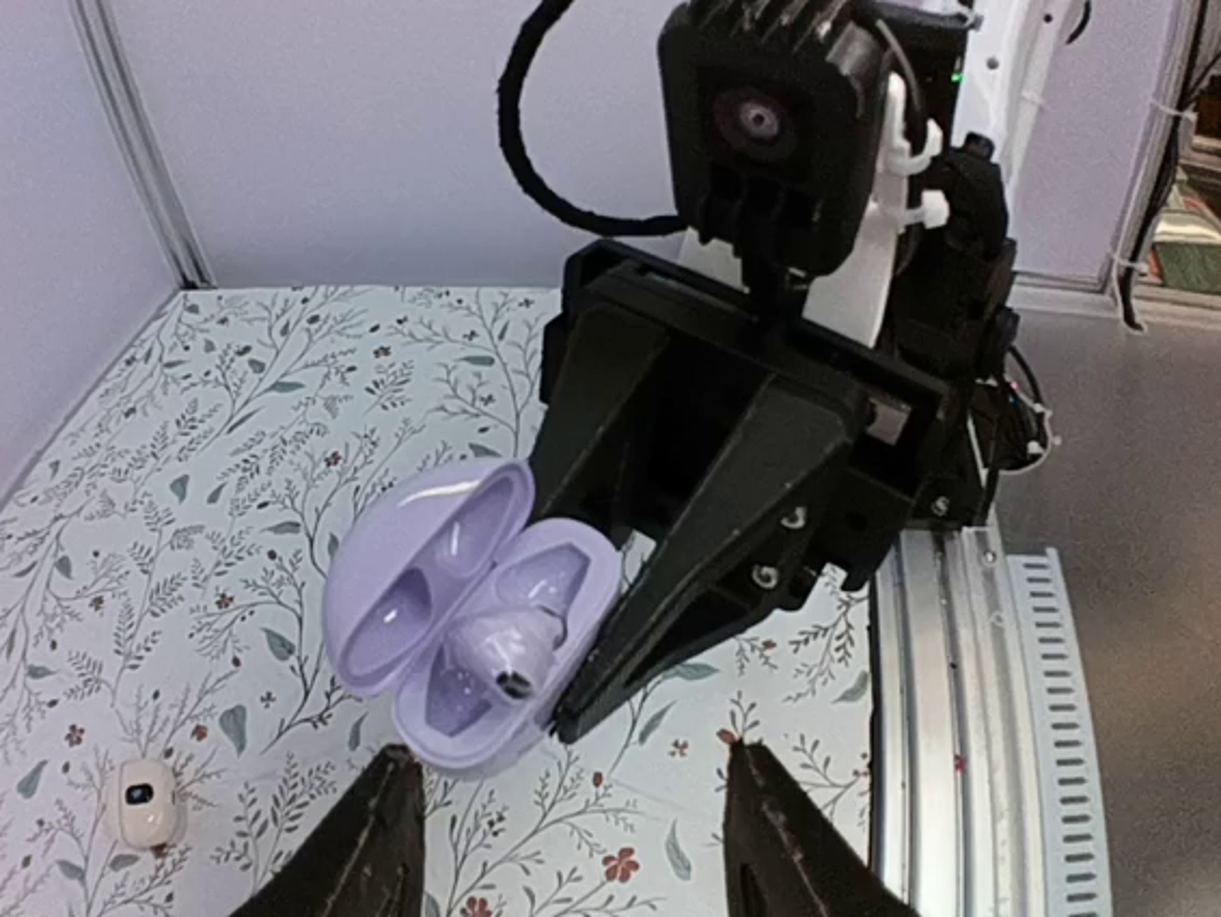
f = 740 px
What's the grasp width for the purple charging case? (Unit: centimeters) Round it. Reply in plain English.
Just about 4 centimeters.
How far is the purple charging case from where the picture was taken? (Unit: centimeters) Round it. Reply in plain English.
Its depth is about 11 centimeters.
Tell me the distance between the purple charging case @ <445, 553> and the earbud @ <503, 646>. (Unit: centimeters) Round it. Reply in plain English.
About 2 centimeters apart.
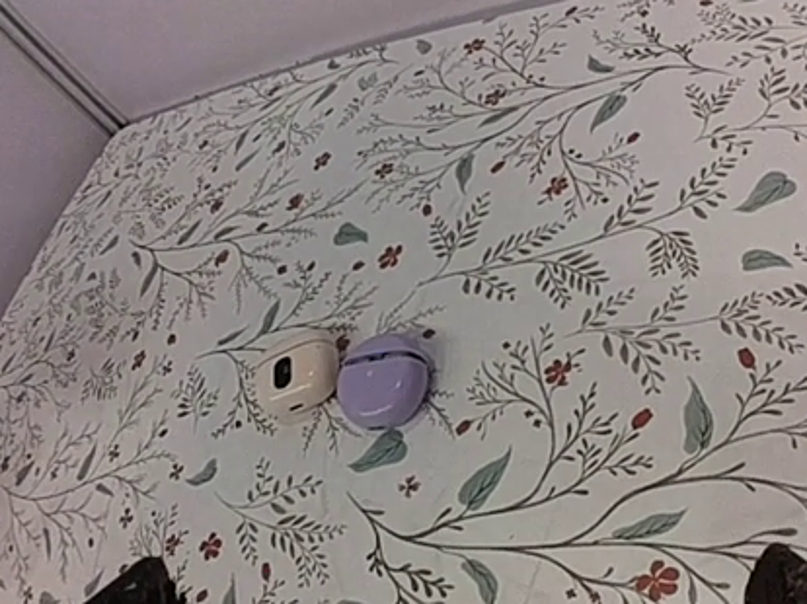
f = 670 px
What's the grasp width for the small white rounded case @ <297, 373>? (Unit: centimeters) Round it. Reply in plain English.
Just about 5 centimeters.
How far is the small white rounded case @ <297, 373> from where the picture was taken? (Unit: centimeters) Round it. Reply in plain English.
Its depth is about 34 centimeters.
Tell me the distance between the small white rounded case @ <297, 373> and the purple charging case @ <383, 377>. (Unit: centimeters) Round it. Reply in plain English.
About 6 centimeters apart.
